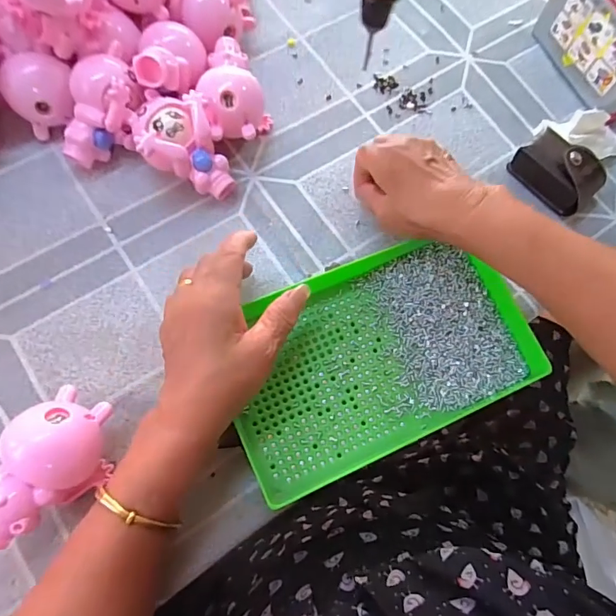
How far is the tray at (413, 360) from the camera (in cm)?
35.6
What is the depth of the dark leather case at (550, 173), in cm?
42.0
